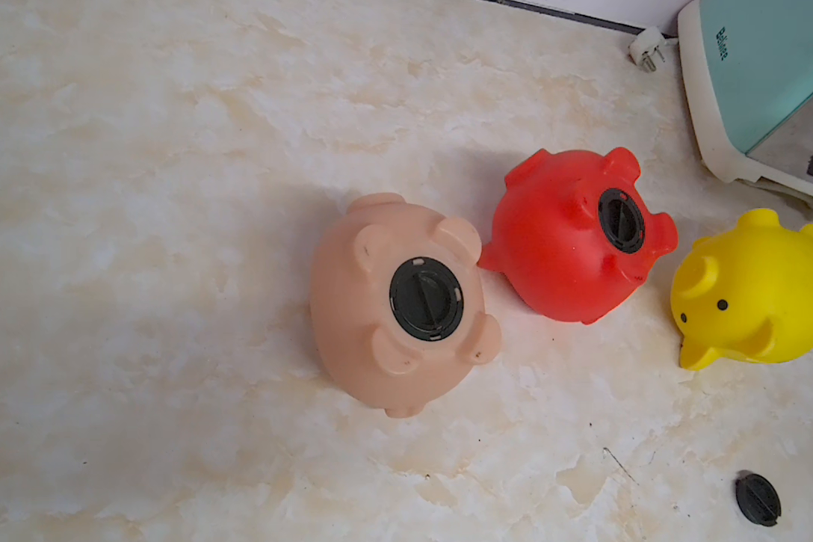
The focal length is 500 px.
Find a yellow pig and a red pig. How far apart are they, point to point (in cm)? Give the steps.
Yellow pig: at (756, 293), depth ≈ 36.2 cm
Red pig: at (577, 246), depth ≈ 32.4 cm
Offset across the image ≈ 14.5 cm
Depth offset = 36.2 − 32.4 = 3.8 cm
Total distance = √(offset across the image² + depth offset²) = √(14.5² + 3.8²) = 15.0 cm
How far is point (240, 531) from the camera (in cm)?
28.8
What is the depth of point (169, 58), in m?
0.396
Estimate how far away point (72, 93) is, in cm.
36.0
